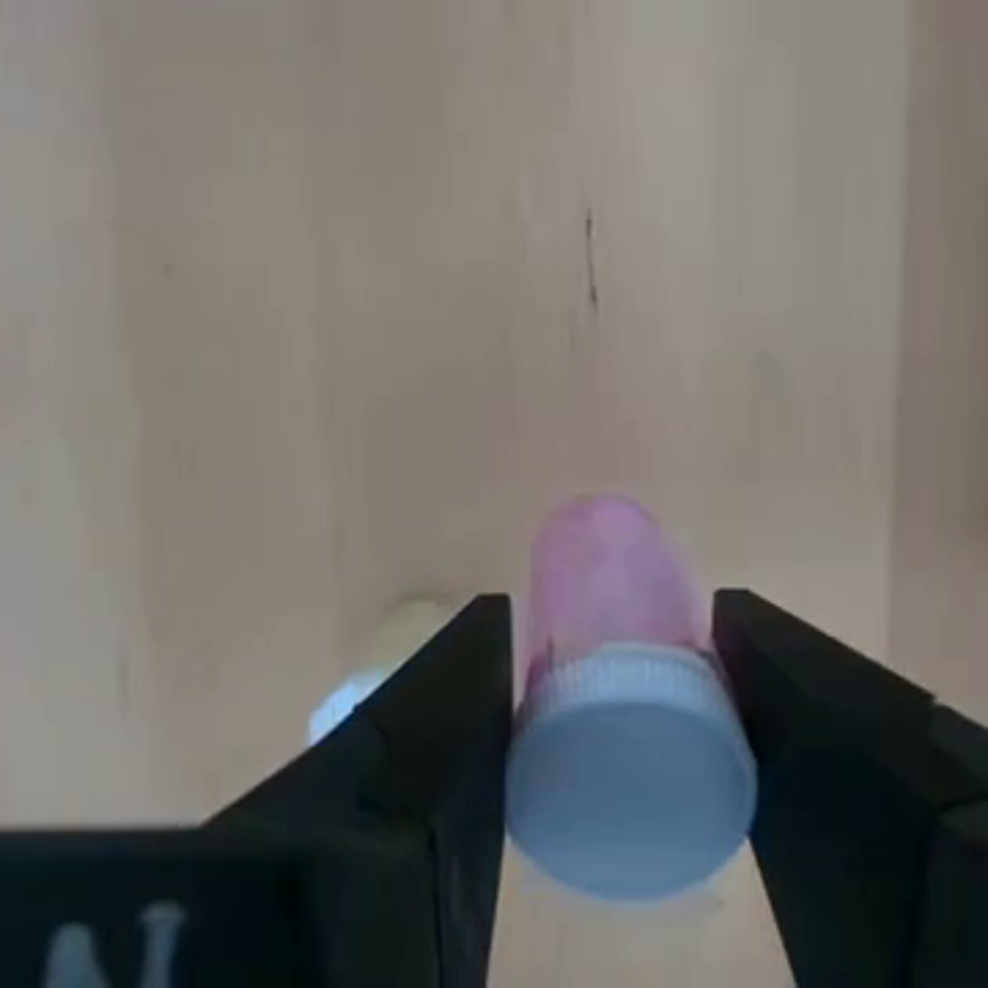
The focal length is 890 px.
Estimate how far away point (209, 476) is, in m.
0.219
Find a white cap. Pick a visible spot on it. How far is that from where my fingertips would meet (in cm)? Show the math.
Where the fingertips would meet: at (616, 636), depth ≈ 10.9 cm
White cap: at (629, 767), depth ≈ 8.3 cm
Ahead = object depth - fingertip depth = 8.3 - 10.9 = -2.6 cm
Right of the fingertips ≈ -0.1 cm
Down from the fingertips ≈ 0.8 cm
Distance = √(ahead² + right² + down²) = √((-2.6)² + (-0.1)² + 0.8²) = 2.7 cm
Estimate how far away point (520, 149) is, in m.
0.205
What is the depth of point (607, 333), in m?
0.211
